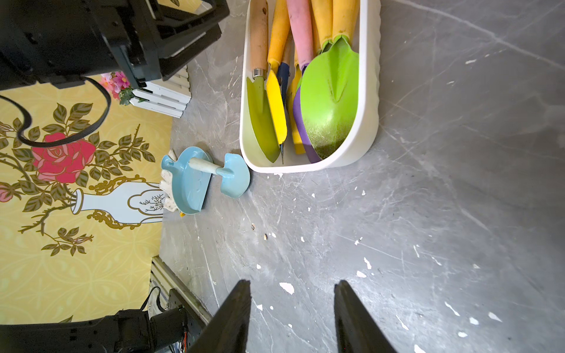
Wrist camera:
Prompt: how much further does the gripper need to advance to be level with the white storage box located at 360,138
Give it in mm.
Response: 97 millimeters.

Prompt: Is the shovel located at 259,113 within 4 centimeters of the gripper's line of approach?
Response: No.

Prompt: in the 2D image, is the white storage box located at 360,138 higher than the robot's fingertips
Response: Yes.

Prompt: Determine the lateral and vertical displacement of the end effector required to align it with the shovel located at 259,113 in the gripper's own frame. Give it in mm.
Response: 38 millimeters to the left, then 42 millimeters up.

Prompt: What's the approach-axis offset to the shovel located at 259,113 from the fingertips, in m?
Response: 0.199 meters.

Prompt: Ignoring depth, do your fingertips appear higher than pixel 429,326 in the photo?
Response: Yes.

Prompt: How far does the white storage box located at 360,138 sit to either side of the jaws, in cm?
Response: 5.7 centimeters to the right.

